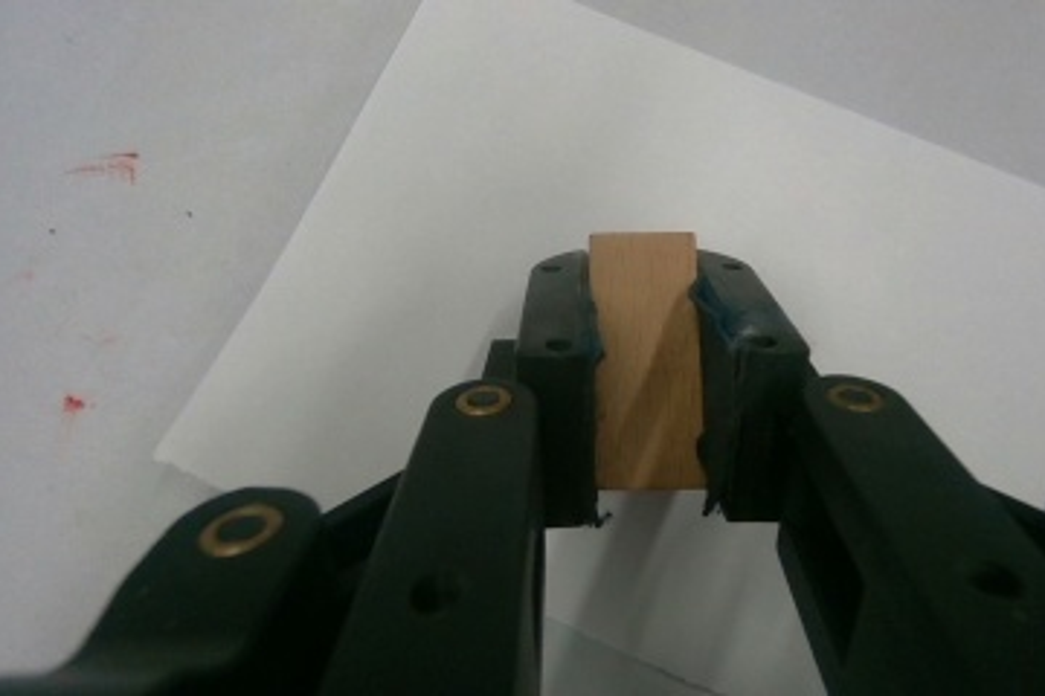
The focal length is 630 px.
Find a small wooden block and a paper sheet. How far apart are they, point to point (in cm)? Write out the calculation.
Small wooden block: at (642, 265), depth ≈ 9.7 cm
Paper sheet: at (555, 129), depth ≈ 11.5 cm
Offset across the image ≈ 3.1 cm
Depth offset = 11.5 − 9.7 = 1.8 cm
Straight-line distance = √(offset across the image² + depth offset²) = √(3.1² + 1.8²) = 3.6 cm
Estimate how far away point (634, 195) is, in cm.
11.3
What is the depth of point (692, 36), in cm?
11.8
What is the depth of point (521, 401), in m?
0.077
